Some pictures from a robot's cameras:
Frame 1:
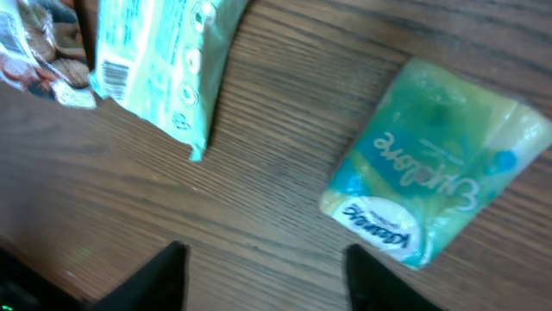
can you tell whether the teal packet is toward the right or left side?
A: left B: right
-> B
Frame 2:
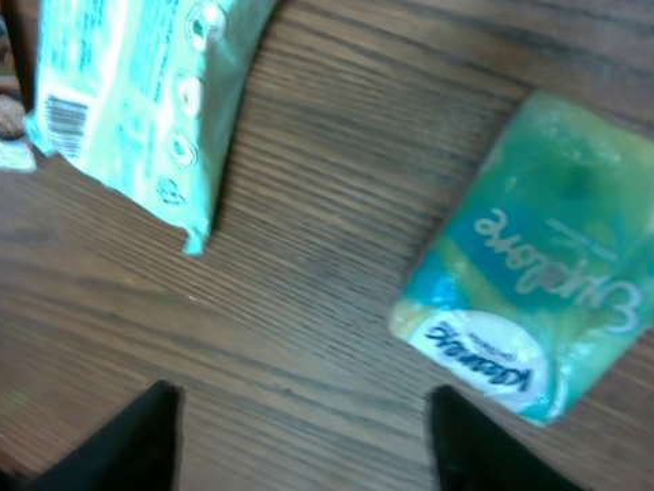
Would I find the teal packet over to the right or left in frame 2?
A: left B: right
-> B
